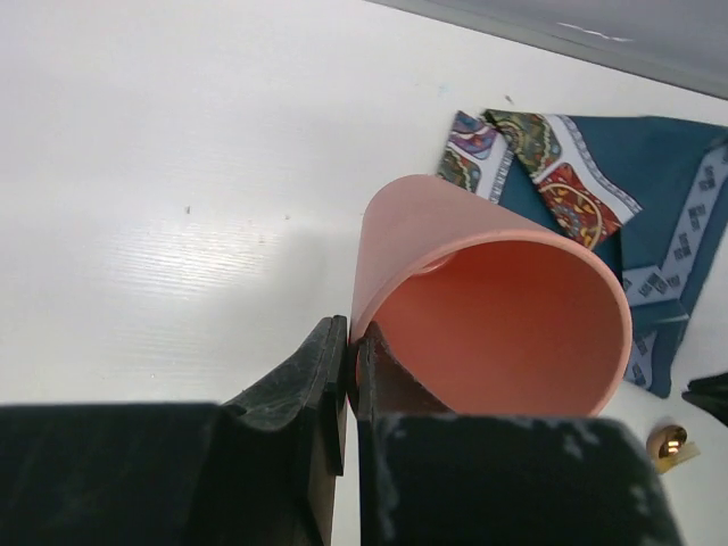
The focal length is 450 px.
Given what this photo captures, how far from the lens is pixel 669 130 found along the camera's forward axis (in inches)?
21.67

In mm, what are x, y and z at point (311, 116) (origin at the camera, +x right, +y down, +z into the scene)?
(-58, -161, 446)

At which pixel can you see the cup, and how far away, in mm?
(489, 319), 200 mm

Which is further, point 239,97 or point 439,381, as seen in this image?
point 239,97

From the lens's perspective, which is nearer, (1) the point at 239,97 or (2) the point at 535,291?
(2) the point at 535,291

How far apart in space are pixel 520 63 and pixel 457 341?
44.3 cm

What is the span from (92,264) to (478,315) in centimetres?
34.7

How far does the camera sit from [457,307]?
219 mm

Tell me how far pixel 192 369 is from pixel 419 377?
29.4 centimetres

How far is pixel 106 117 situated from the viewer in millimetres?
393

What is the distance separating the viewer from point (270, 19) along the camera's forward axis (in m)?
0.436

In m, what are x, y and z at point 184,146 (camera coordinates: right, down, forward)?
(-0.171, -0.122, 0.411)

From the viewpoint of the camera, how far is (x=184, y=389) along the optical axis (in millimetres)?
409

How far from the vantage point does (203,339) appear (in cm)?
41.4

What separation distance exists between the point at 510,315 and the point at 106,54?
0.420 metres

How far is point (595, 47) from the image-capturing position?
1.806 ft

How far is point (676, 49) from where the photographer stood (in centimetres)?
57.0
